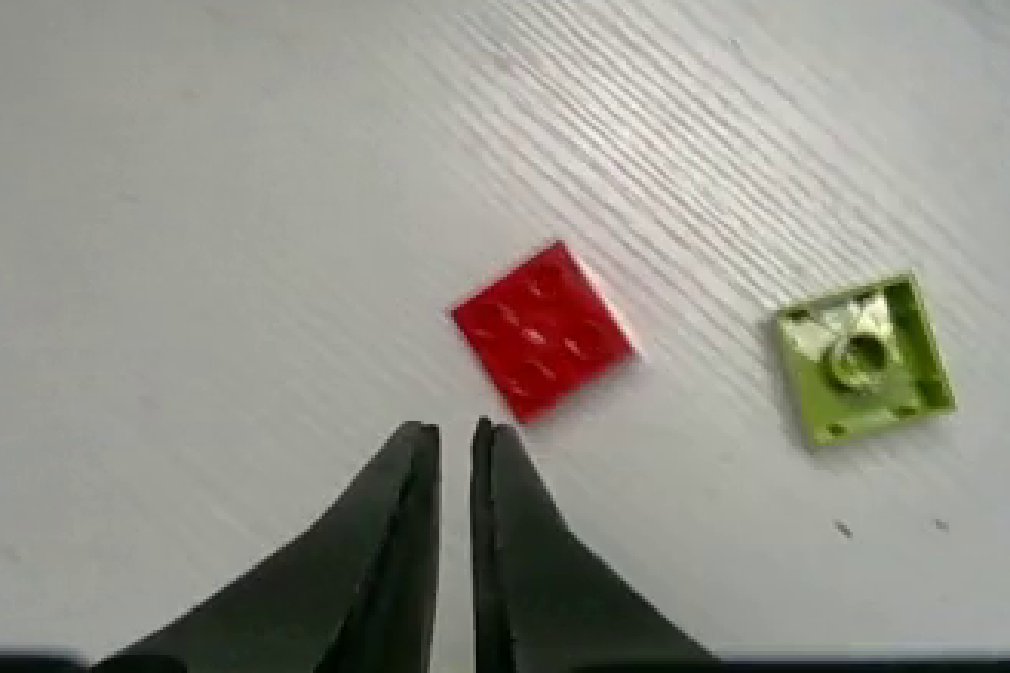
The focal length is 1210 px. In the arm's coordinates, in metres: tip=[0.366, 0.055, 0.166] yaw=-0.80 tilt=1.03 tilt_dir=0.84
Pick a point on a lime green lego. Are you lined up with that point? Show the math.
Lime green lego: pixel (858, 351)
Spot straight below the gripper: (549, 467)
Error right in the image ≈ 0.071 m
Error up in the image ≈ 0.026 m
Image right, in the arm's axes = (cos(yaw), sin(yaw)) = (cos(-0.80), sin(-0.80)) = (0.697, -0.717)
Image up, in the arm's axes = (-sin(yaw), cos(yaw)) = (0.717, 0.697)
Move = error right × image right + error up × image up = 0.071 × (0.697, -0.717) + 0.026 × (0.717, 0.697) = (0.068, -0.033) m
New position = tip + move = (0.366, 0.055) + (0.068, -0.033) = (0.434, 0.022) m
Length of the move = √(0.068² + (-0.033)²) = 0.076 m
Lined up (within 0.02 m)? 0.076 ≥ 0.02, so no
